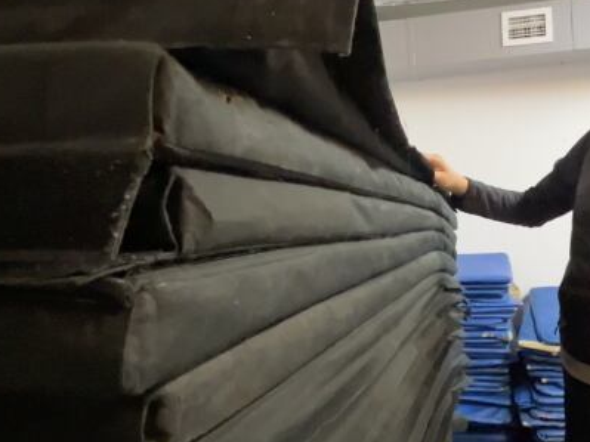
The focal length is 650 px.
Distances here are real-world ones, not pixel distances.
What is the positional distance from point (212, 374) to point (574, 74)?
3.54 m

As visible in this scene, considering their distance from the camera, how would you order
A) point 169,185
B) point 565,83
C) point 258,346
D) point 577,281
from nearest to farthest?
point 169,185 < point 258,346 < point 577,281 < point 565,83

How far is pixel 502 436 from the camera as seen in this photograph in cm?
278

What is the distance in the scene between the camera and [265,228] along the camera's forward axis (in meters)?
0.37

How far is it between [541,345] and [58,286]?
2.69 m

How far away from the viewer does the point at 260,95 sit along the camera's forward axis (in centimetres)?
39

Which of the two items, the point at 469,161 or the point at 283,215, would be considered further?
the point at 469,161

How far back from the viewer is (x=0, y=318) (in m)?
0.26

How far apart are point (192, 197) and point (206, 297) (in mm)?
45

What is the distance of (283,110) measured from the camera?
1.43 feet

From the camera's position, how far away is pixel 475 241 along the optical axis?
353 centimetres

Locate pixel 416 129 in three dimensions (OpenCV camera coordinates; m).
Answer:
(0.68, -0.51, 3.63)

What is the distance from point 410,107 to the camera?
3.65m

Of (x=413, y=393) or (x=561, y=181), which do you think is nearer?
(x=413, y=393)

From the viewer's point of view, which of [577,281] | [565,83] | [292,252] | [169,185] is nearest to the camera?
[169,185]

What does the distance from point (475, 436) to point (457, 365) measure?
5.96 ft

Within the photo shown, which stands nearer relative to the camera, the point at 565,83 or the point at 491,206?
the point at 491,206

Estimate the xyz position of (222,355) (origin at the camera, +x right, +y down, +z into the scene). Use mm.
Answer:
(-34, 65, 316)

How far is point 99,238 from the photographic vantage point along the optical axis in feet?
0.82

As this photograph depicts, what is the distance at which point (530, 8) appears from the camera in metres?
3.09

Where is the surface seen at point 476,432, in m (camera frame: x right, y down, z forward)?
(0.82, 0.95, 2.82)

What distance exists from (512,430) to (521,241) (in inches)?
41.9

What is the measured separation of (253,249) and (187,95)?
0.38 feet
